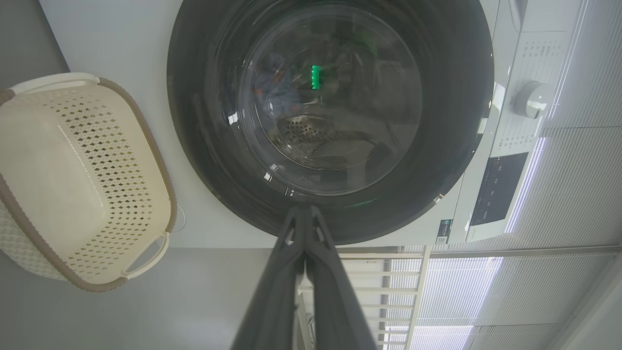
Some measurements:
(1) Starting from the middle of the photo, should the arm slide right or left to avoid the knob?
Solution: left
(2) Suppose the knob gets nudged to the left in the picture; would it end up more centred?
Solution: yes
